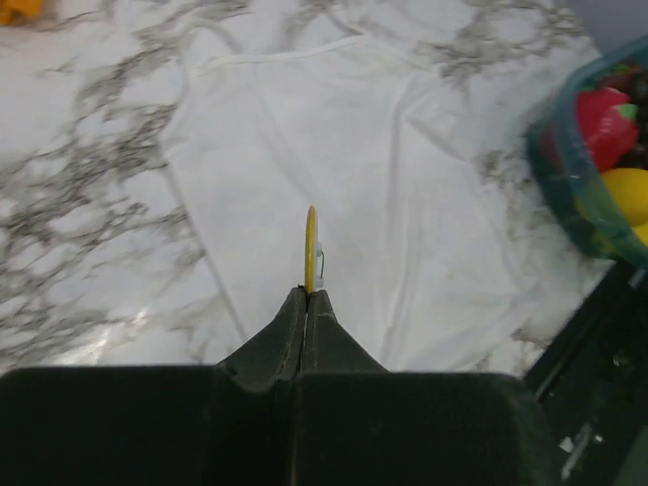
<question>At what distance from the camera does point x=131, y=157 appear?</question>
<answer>12.7 inches</answer>
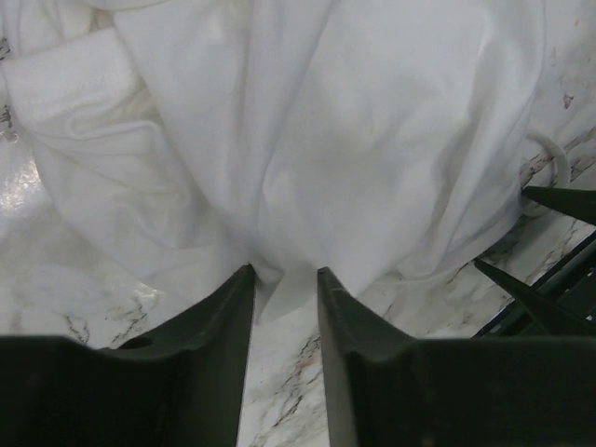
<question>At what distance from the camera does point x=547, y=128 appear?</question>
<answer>8.3 inches</answer>
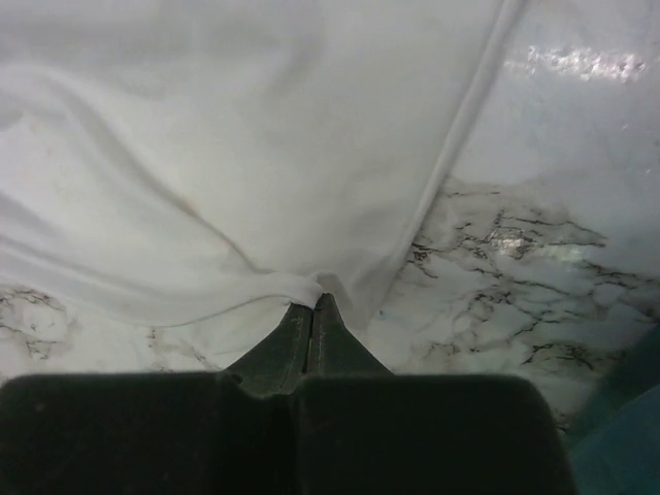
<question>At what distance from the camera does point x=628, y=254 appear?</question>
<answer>5.8 inches</answer>
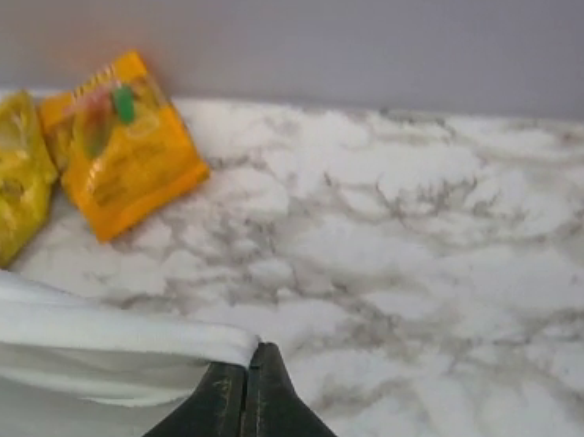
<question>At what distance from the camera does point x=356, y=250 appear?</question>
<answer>23.2 inches</answer>
